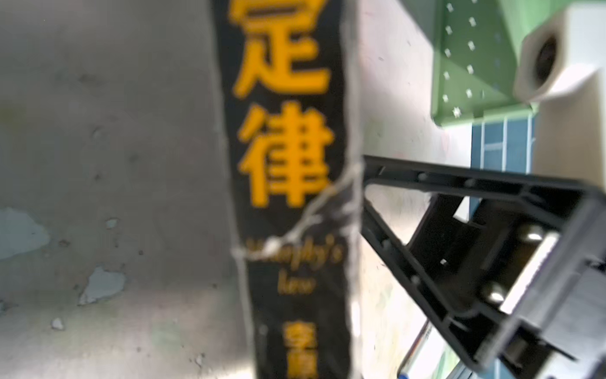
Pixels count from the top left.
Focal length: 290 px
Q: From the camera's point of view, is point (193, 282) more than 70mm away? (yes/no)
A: Yes.
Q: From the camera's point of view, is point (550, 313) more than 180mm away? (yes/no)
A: No.
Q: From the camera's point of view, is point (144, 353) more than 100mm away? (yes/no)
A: Yes.
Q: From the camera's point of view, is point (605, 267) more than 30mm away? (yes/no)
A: Yes.
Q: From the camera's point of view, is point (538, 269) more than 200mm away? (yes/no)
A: No.
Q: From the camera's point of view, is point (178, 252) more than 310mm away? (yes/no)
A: No.
